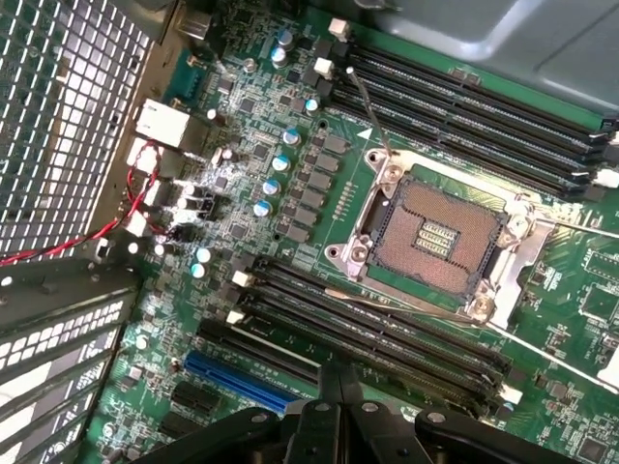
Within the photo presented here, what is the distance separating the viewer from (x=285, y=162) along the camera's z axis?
20.2 cm

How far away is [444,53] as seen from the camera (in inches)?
7.80

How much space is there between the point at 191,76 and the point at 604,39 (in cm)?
18.7

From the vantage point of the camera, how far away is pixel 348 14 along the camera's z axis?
19.9 cm

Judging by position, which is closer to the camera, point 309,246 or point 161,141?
point 161,141

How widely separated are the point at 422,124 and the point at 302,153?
66 millimetres

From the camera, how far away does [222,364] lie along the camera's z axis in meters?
0.218

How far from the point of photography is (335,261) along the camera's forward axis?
0.210 metres

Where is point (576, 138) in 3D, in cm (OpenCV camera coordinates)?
(13.7, -5.0, 19.2)

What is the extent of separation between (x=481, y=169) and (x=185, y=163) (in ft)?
0.533

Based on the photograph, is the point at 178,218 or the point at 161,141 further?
the point at 178,218

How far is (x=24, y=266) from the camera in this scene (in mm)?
158

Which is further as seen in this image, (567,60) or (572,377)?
(572,377)

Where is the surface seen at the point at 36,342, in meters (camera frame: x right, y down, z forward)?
(-0.110, 0.043, 0.152)

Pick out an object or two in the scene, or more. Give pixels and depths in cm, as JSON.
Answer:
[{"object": "white end clips", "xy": [242, 279], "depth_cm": 19.7}, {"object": "open CPU socket", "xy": [440, 232], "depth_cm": 20.3}, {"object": "slot rows", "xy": [377, 330], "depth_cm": 20.7}]

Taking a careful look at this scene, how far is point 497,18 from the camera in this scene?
0.529ft

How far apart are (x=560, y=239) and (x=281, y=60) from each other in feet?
0.572

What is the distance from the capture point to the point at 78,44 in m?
0.140
